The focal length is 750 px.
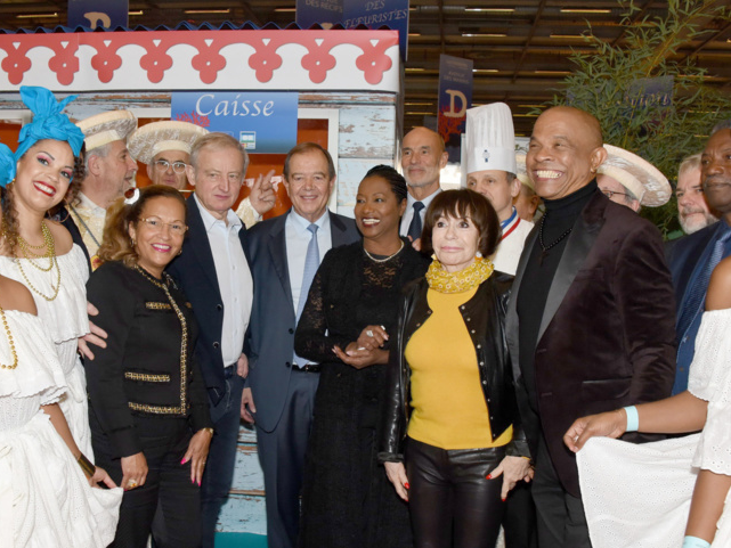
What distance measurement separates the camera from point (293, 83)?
15.3 ft

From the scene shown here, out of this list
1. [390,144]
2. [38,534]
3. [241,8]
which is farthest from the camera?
[241,8]

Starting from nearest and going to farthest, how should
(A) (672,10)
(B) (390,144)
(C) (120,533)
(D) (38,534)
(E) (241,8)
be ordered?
(D) (38,534)
(C) (120,533)
(A) (672,10)
(B) (390,144)
(E) (241,8)

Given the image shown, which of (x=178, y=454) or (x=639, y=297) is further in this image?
(x=178, y=454)

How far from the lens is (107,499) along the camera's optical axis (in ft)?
7.86

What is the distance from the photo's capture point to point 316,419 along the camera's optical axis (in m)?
3.24

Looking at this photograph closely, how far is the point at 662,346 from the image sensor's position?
2.31 metres

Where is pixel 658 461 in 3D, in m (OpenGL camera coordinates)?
(0.86, -0.55, -2.21)

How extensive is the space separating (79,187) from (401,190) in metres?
1.37

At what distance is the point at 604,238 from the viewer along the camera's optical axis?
2392 millimetres

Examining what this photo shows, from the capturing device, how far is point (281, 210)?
213 inches

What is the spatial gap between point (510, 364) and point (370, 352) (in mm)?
628

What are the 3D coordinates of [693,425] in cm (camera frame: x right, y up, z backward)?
(94, -43, -214)

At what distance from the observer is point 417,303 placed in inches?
111

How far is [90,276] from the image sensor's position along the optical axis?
2.79 metres

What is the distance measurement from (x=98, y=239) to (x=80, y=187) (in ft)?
1.96

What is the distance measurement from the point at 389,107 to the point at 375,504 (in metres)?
2.51

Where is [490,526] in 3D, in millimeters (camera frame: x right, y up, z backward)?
(442, -894, -2640)

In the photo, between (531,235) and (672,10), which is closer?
(531,235)

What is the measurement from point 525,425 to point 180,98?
323cm

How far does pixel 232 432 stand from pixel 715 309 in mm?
2205

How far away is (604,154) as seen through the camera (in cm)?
260

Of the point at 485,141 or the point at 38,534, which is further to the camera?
the point at 485,141
